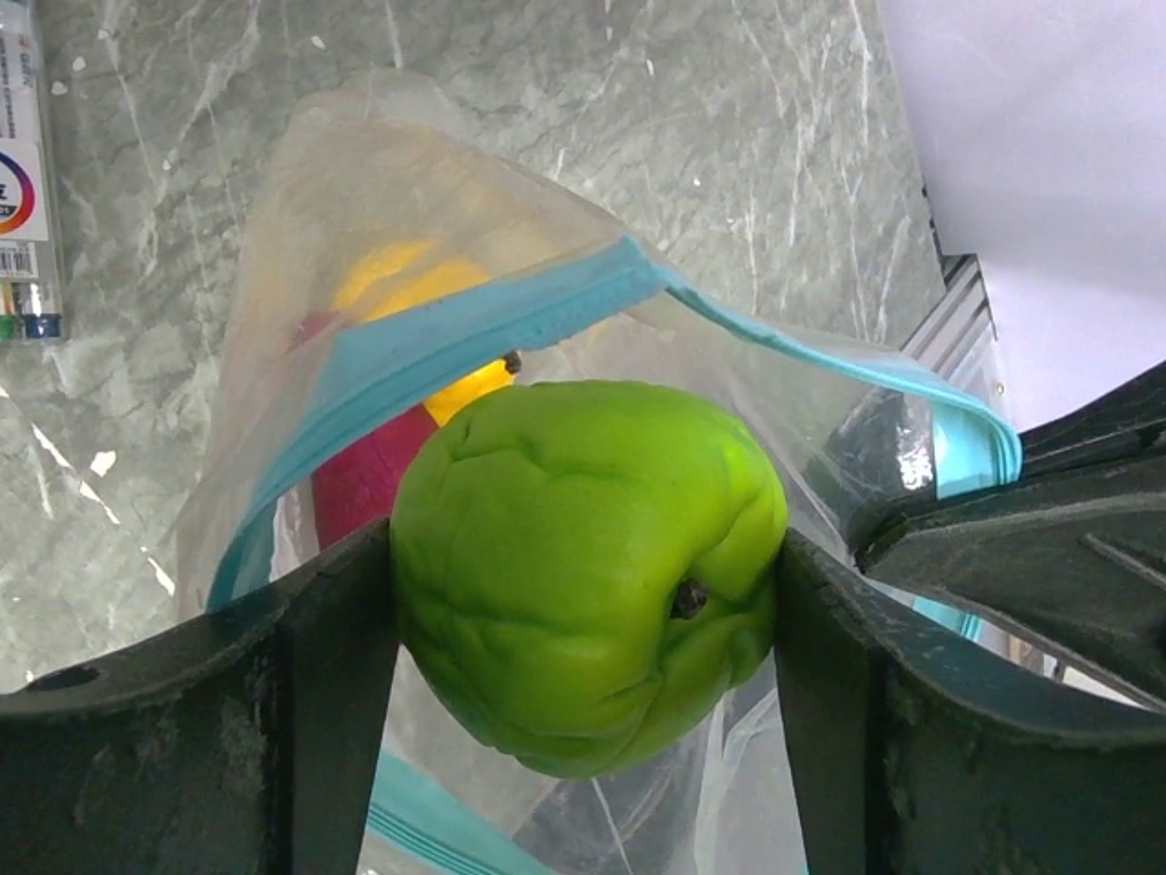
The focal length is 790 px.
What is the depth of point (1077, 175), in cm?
62.0
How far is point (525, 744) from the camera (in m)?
0.114
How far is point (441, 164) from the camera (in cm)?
34.2
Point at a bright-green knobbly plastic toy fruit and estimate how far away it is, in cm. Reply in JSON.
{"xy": [589, 514], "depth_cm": 10.8}
